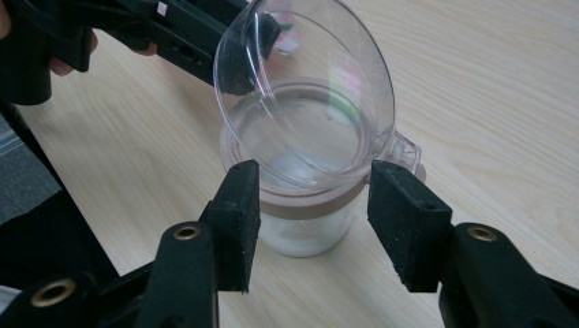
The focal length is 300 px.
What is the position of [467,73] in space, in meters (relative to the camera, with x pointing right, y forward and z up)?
(0.177, 0.291, 0.089)

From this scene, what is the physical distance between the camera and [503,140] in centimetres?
24.8

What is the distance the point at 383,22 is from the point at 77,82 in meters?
0.345

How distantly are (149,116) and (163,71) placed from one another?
0.062 metres

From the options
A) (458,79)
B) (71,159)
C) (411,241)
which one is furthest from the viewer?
(458,79)

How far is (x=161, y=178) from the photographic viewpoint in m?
0.247

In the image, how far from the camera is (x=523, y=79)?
0.283m

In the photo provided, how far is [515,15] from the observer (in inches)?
13.20

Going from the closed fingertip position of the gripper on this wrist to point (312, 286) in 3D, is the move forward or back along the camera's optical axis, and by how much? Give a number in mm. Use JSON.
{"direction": "forward", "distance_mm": 84}

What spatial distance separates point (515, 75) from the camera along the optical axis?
0.287 m

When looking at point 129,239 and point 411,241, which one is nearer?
point 411,241

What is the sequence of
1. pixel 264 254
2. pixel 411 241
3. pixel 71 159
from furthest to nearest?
pixel 71 159
pixel 264 254
pixel 411 241

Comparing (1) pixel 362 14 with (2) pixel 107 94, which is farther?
(1) pixel 362 14

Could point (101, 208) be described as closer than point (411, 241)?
No

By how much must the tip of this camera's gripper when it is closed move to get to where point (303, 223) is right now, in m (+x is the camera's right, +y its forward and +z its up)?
(-0.001, 0.049, -0.026)

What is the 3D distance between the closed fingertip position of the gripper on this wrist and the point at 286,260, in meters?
0.112

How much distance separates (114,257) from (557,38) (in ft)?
1.528

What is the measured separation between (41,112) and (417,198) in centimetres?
36.1

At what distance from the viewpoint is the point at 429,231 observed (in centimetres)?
7.1

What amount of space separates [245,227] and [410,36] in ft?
1.088

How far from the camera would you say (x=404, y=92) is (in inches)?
11.11

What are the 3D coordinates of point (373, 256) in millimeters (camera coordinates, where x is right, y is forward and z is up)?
(58, 205, -64)

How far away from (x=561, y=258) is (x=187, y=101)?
322mm

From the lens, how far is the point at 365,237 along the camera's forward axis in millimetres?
212

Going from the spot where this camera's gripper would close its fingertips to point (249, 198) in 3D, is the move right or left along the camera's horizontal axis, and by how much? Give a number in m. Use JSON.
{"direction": "left", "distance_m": 0.019}

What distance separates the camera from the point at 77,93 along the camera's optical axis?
0.306 metres

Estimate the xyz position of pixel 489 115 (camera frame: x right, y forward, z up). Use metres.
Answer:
(0.179, 0.263, 0.043)
